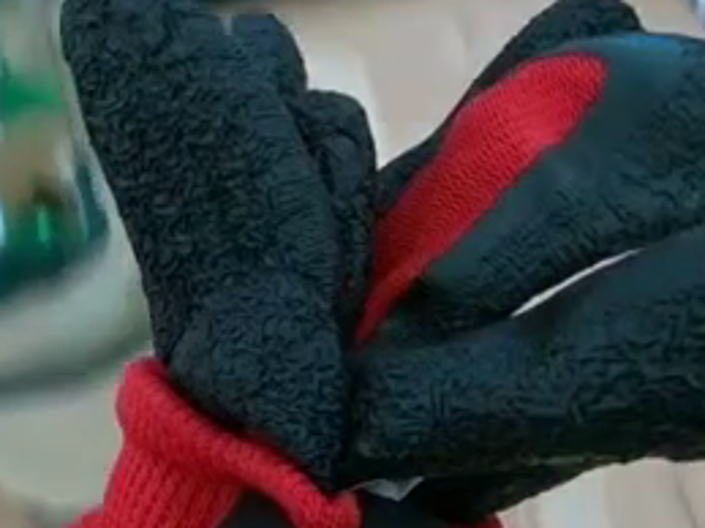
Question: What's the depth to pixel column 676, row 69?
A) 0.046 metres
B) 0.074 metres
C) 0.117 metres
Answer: C

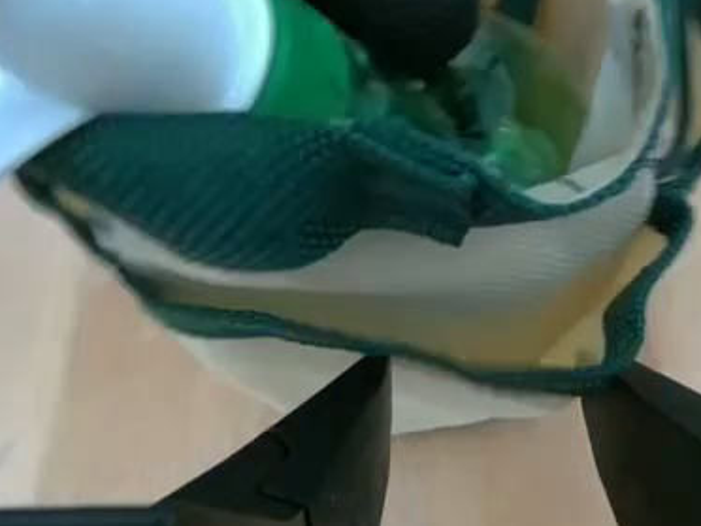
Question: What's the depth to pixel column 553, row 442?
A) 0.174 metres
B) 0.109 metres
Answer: A

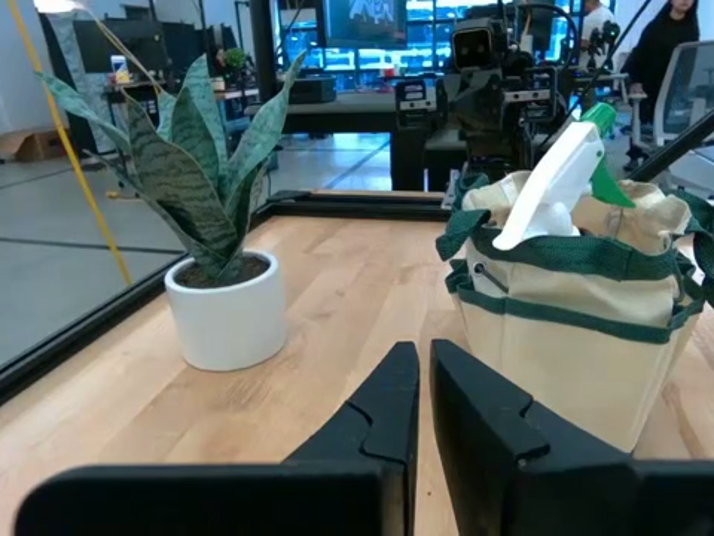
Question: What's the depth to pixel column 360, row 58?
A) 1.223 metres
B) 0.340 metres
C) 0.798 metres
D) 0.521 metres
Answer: A

